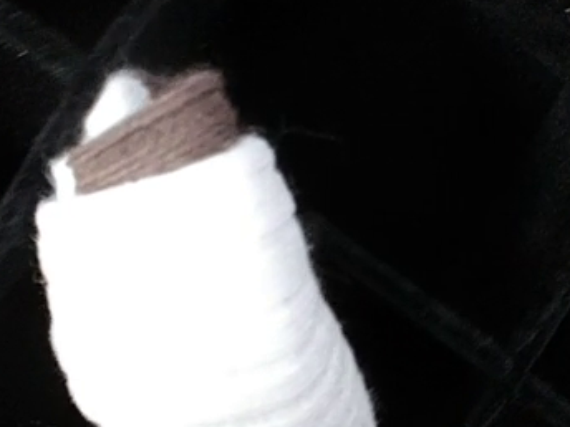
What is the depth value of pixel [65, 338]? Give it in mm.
I'd say 72 millimeters.
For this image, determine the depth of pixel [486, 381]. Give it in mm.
About 92 millimeters.
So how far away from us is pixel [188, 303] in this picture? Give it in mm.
68 millimeters or so.
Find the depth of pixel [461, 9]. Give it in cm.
Roughly 13.5 centimeters from the viewpoint.
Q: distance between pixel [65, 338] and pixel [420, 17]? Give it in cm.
Around 11.3 centimeters.
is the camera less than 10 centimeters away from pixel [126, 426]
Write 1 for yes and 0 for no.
1
